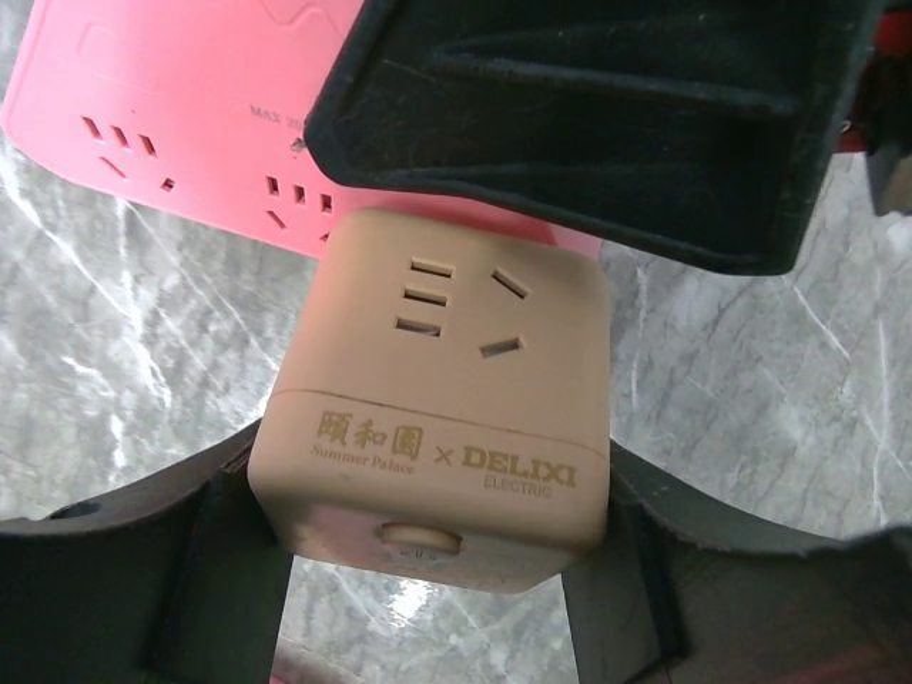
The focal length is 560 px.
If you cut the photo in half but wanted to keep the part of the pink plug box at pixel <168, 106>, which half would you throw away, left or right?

right

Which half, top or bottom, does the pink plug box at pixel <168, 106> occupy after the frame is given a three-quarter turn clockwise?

bottom

